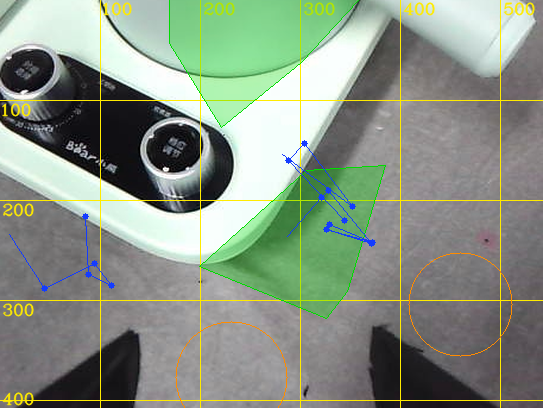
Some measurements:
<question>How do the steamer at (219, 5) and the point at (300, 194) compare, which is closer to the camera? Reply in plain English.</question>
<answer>It's the steamer at (219, 5).</answer>
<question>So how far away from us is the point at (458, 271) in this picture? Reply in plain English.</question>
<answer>I'd estimate 0.30 m.</answer>
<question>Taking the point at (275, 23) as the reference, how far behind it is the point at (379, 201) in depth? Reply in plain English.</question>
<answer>0.07 m more distance.</answer>
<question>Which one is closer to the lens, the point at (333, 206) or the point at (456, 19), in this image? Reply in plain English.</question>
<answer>Should be the point at (456, 19).</answer>
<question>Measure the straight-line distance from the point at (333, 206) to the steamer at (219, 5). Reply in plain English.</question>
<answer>~0.13 m</answer>
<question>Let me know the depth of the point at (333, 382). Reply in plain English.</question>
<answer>0.28 m or so.</answer>
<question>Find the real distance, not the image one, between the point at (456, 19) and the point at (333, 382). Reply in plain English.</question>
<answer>roughly 0.18 m</answer>
